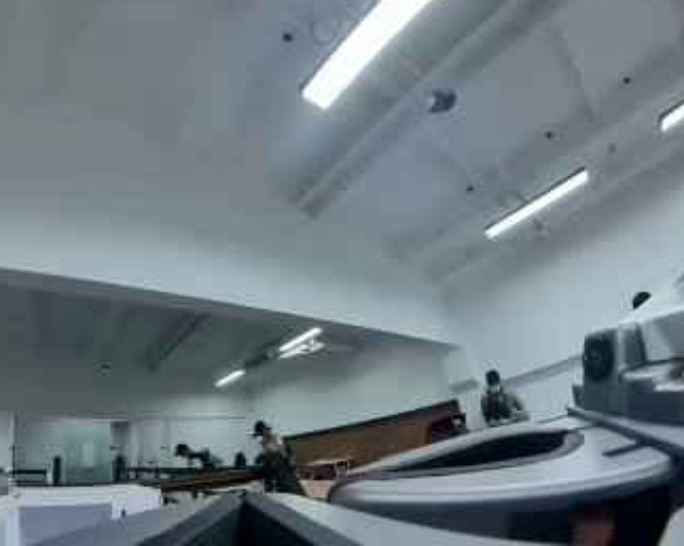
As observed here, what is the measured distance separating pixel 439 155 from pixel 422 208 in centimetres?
76.9

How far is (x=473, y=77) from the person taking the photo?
2.685m

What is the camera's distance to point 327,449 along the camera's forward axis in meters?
5.650

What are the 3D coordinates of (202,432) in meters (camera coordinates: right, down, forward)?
(-2.389, 2.882, 4.871)

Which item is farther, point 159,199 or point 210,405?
point 210,405

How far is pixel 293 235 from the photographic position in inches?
121.70

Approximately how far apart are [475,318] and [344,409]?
2.811 metres

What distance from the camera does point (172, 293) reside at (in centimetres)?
185.7

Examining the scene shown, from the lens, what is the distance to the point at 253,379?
19.130 ft

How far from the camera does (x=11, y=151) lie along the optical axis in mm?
1433

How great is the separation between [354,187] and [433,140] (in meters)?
0.900

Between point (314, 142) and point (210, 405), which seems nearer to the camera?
point (314, 142)

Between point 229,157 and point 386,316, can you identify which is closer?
point 229,157

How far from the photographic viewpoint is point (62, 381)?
3.935m

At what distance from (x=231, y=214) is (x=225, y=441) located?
14.584 ft

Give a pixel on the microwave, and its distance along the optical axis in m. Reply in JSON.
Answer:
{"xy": [62, 515], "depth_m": 0.493}

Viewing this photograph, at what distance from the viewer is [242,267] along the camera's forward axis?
7.975 ft

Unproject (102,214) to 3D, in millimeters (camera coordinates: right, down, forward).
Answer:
(-1550, -463, 1754)
